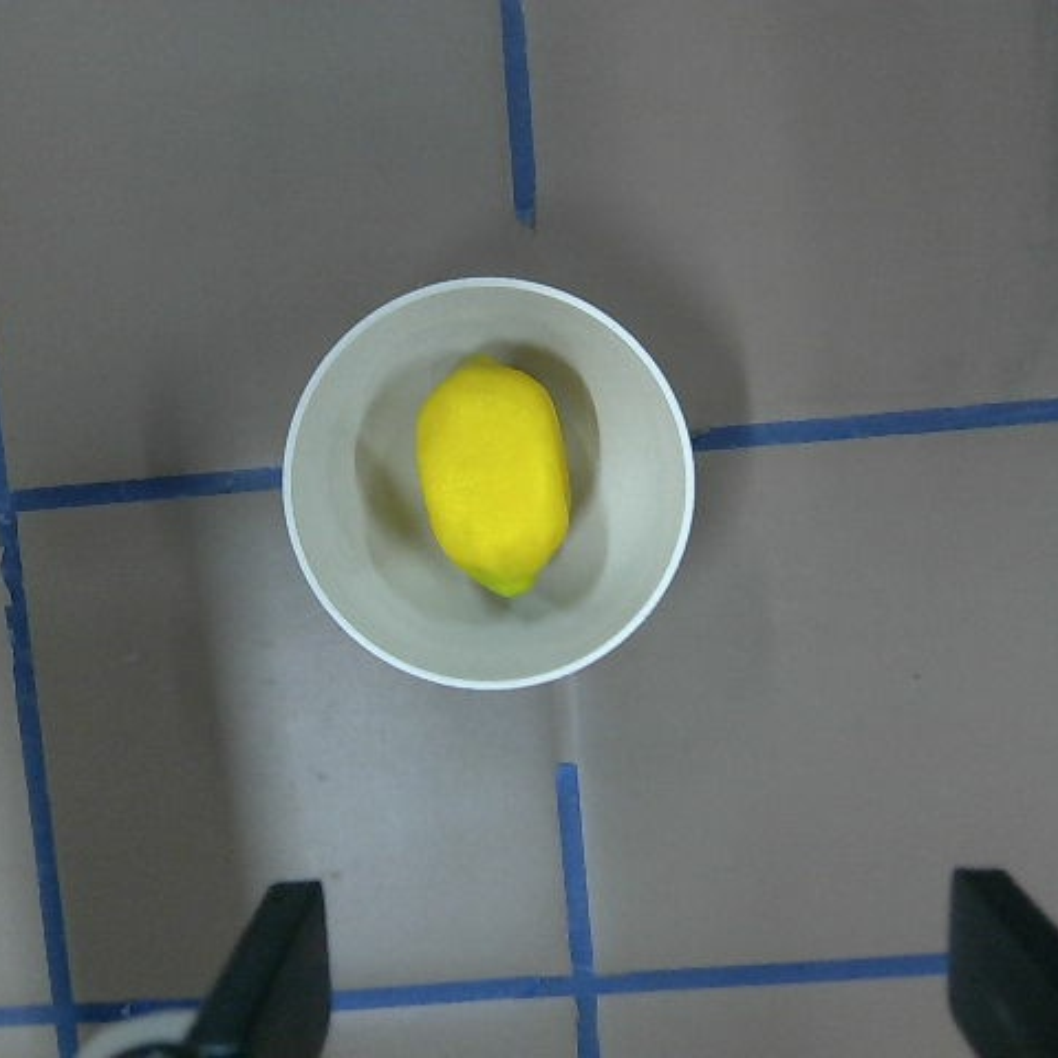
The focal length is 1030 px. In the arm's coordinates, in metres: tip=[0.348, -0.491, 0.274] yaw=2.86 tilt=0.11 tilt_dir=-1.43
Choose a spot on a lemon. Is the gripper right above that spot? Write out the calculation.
Lemon: pixel (494, 474)
Where the gripper would land: (617, 655)
Gap right in the picture ≈ -0.047 m
Gap up in the picture ≈ 0.078 m
Picture right, in the arm's axes = (cos(yaw), sin(yaw)) = (cos(2.86), sin(2.86)) = (-0.961, 0.278)
Picture up, in the arm's axes = (-sin(yaw), cos(yaw)) = (-0.278, -0.961)
Move = gap right * picture right + gap up * picture up = -0.047 * (-0.961, 0.278) + 0.078 * (-0.278, -0.961) = (0.023, -0.088) m
Target = tip + move = (0.348, -0.491) + (0.023, -0.088) = (0.371, -0.579) m
Length of the move = sqrt(0.023^2 + (-0.088)^2) = 0.091 m
Lined up (within 0.02 m)? 0.091 >= 0.02, so no
